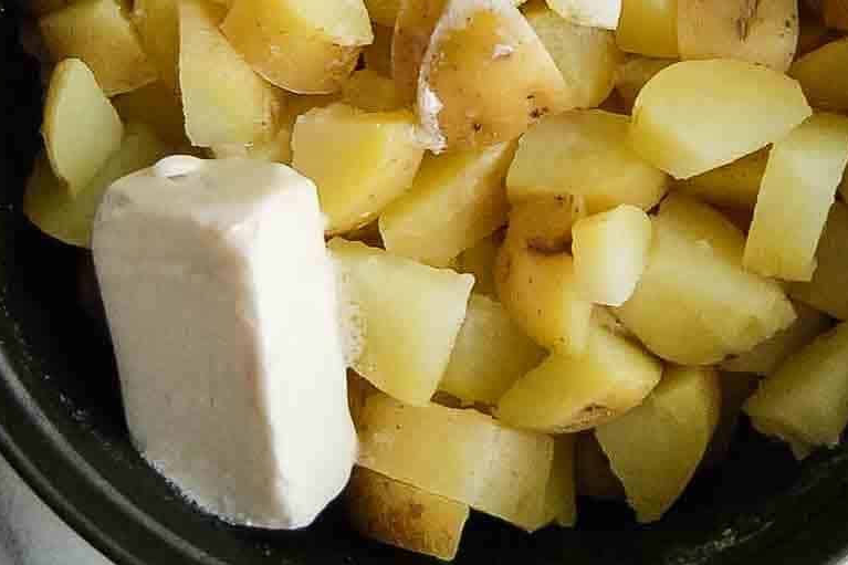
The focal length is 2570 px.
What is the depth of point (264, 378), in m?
0.537
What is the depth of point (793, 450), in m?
0.581
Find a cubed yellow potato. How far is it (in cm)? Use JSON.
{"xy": [458, 457], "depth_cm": 56.8}
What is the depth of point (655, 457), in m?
0.579
